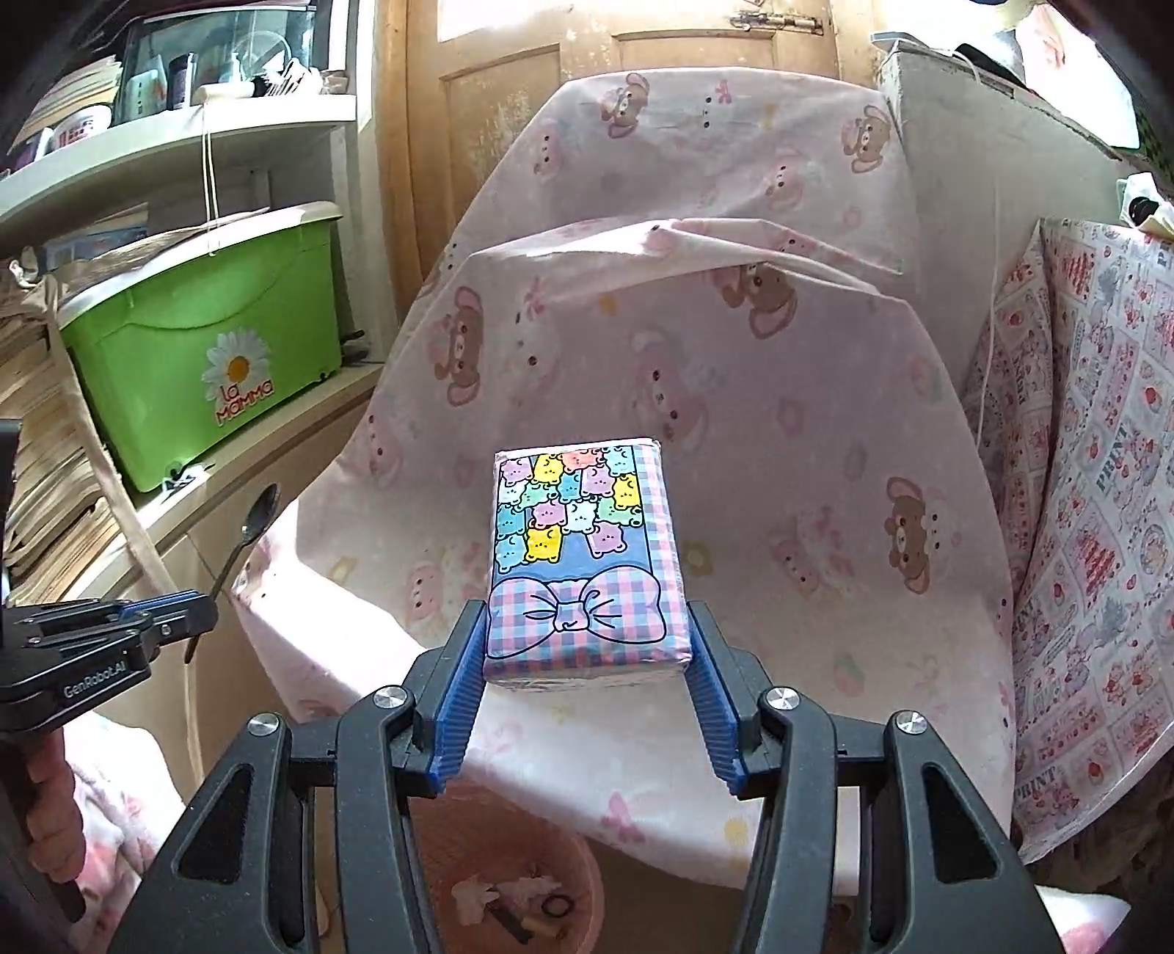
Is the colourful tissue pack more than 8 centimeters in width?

no

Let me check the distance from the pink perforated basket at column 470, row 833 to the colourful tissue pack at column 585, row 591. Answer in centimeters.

51.1 centimeters

